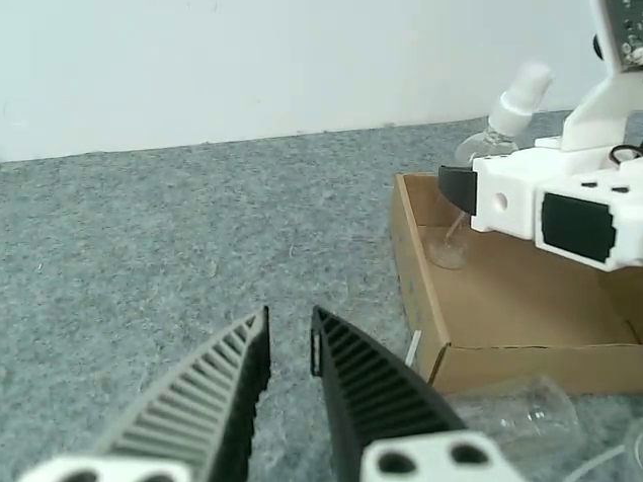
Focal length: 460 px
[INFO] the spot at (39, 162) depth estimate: 0.503 metres
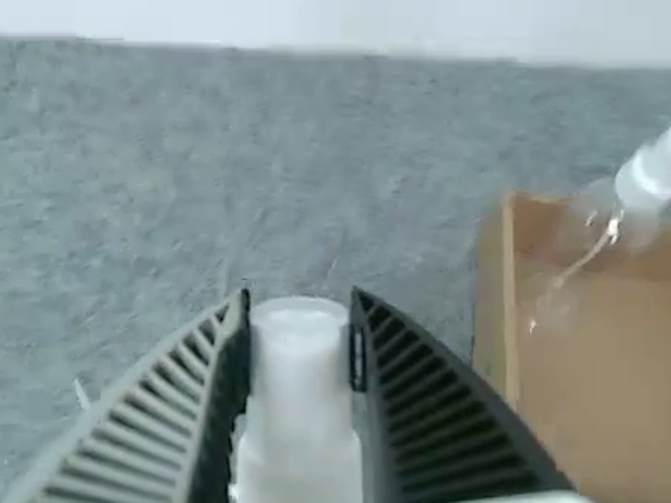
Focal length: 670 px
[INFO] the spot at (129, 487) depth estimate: 0.087 metres
